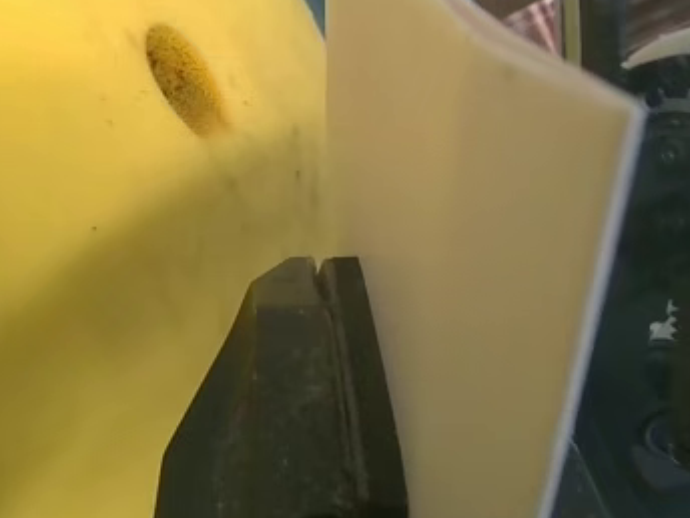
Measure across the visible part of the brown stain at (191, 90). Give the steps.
Physical size ≈ 4.0 cm
Endpoints: (151, 26), (218, 134)
Size in the image = √((218 - 151)² + (134 - 26)²) = 127 px
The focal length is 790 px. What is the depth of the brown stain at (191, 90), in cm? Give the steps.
Distance from the camera = focal length · physical size / size in the image = 790 · 4.0 / 127 = 24.9 cm
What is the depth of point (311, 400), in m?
0.06
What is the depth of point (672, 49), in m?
0.17
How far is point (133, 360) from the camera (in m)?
0.19
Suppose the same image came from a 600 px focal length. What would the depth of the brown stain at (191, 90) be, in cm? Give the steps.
Distance from the camera = focal length · physical size / size in the image = 600 · 4.0 / 127 = 18.9 cm
